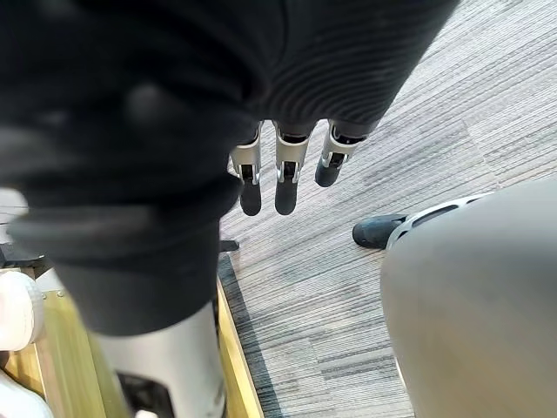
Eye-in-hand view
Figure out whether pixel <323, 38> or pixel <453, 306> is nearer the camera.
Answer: pixel <323, 38>
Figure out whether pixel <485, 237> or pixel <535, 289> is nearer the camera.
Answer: pixel <535, 289>
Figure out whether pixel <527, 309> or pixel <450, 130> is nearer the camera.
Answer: pixel <527, 309>
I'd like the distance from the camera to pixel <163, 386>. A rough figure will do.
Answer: 6 centimetres
